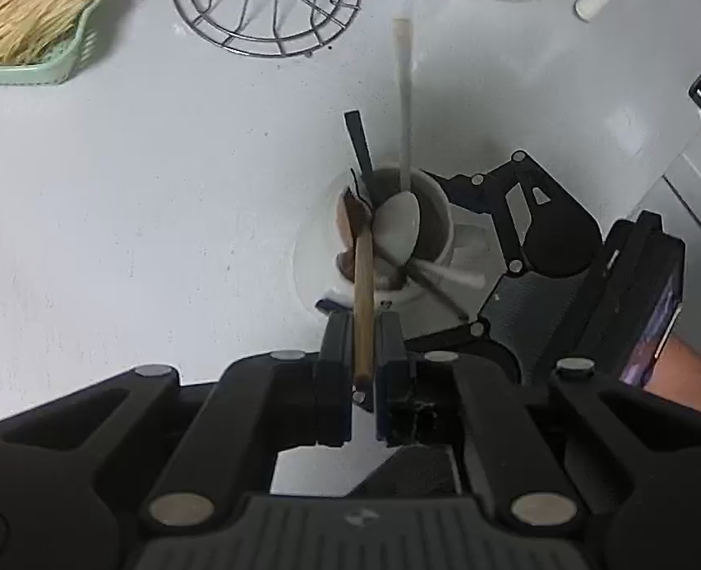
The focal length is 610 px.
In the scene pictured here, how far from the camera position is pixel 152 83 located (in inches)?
18.02

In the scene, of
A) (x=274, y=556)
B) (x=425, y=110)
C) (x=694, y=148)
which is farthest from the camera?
(x=694, y=148)

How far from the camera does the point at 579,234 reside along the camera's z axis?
32.1 centimetres

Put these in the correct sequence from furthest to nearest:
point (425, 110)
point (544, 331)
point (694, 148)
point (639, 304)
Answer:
point (694, 148)
point (425, 110)
point (544, 331)
point (639, 304)

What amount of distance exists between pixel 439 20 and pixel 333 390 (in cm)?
50.0

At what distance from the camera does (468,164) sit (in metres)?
0.50

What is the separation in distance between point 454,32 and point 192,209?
28.7 centimetres

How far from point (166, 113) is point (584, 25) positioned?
1.396 feet

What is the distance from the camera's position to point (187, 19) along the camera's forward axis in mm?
470

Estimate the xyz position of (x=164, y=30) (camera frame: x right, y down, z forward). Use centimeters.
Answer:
(-15.7, -20.6, 46.9)

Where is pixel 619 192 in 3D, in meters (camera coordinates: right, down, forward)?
(0.248, -0.079, 0.532)

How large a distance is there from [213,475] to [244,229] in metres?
0.39

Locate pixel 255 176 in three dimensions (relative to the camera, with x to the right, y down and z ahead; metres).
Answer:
(-0.072, -0.081, 0.461)

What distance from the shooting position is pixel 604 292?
249 millimetres

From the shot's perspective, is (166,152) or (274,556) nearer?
(274,556)

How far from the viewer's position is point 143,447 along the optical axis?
0.08 meters

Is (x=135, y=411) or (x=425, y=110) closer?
(x=135, y=411)

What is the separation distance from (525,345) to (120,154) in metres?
0.32

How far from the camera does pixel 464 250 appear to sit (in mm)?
357

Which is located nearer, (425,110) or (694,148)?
(425,110)

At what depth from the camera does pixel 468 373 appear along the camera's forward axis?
10.5 cm

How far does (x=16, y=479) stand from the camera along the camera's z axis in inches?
2.54

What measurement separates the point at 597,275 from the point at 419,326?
122 millimetres
